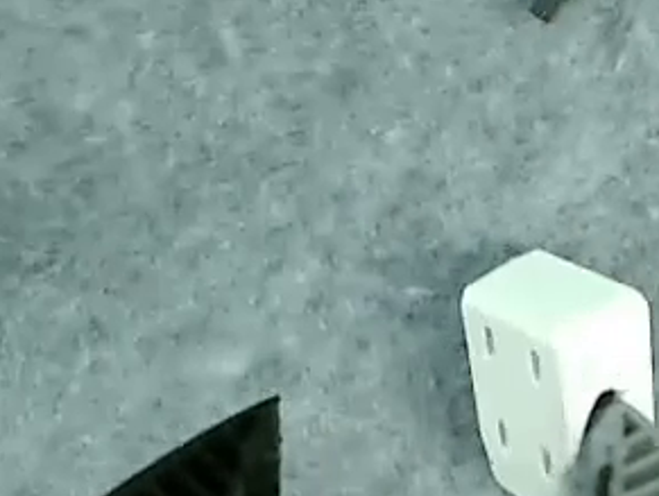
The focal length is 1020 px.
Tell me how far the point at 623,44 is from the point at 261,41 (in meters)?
0.062

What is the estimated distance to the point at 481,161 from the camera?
0.186 meters

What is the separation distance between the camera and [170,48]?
177 mm

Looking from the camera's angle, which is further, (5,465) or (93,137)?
(5,465)

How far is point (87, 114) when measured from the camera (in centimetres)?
18.2

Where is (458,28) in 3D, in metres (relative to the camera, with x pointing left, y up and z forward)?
(-0.022, 0.037, 0.176)

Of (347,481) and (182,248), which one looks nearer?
(182,248)

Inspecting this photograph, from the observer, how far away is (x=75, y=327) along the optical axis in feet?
0.652

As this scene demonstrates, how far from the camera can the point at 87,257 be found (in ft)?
0.632

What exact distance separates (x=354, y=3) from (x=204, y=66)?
0.091 ft

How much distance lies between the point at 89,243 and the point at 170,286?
1.7 cm

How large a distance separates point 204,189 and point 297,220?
1.8 cm

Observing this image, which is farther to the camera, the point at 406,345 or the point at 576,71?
the point at 406,345

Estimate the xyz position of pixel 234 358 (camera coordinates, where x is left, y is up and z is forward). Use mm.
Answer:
(19, -22, 202)

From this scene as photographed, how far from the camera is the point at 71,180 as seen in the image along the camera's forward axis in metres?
0.186

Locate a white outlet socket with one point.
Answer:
(555, 363)

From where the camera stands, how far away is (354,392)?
206 millimetres

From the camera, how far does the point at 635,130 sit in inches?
7.23
